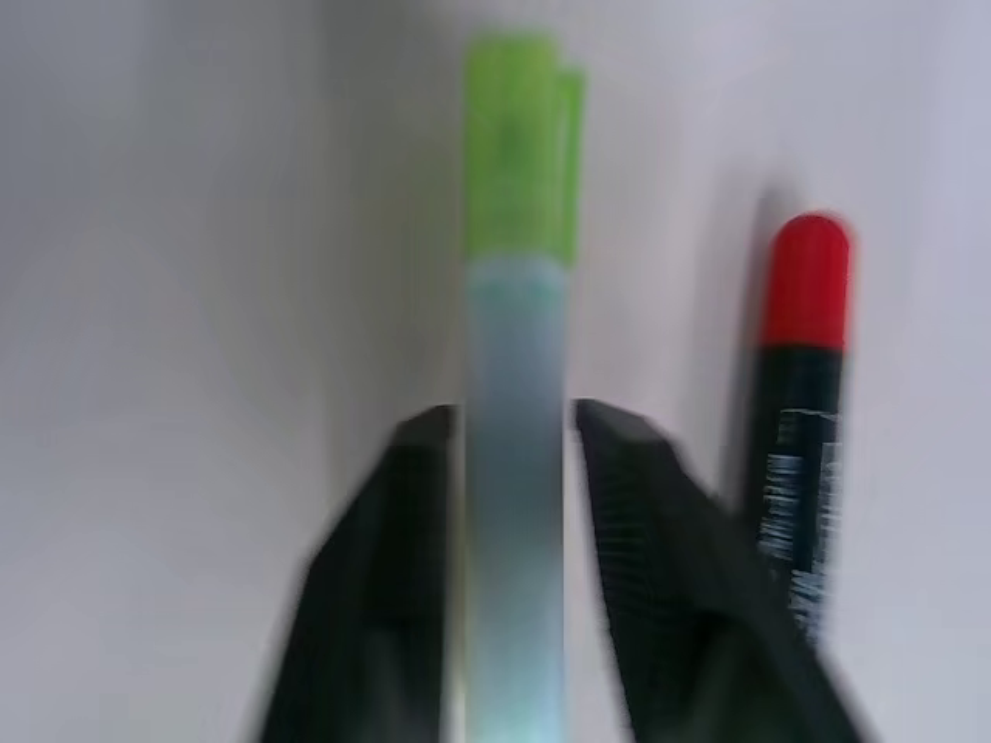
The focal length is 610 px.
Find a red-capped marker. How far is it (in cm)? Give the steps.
Position in the image: (805, 403)
Endpoints: (748, 422), (839, 430)
Apparent size = sqrt((839 - 748)^2 + (430 - 422)^2) = 91 px
Real size: about 1.7 cm
Depth = focal length * real size / apparent size = 610 * 1.7 / 91 = 11.4 cm
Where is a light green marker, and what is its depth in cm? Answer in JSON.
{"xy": [521, 310], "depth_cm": 9.0}
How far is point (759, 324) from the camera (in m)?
0.129
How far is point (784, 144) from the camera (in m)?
0.128
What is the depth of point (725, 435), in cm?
12.8
